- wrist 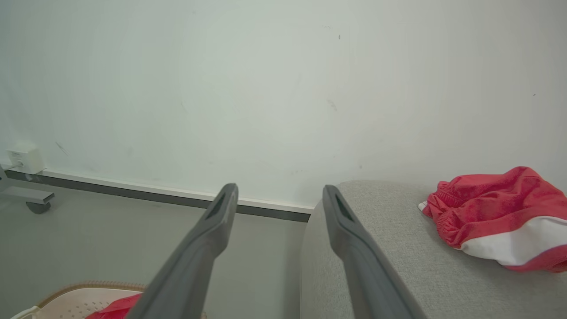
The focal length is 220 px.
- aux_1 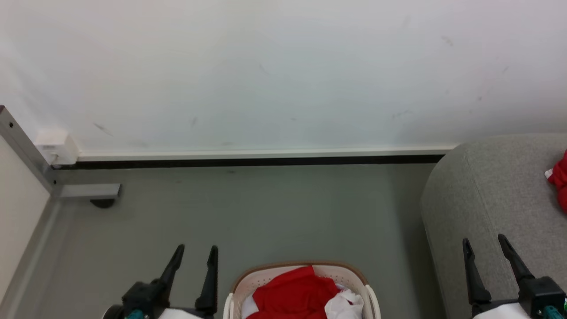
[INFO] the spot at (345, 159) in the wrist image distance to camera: 67.0 cm
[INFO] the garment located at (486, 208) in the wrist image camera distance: 24.6 cm
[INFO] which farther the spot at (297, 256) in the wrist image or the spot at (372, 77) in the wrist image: the spot at (297, 256) in the wrist image
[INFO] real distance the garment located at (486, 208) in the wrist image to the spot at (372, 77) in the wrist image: 42.3 cm
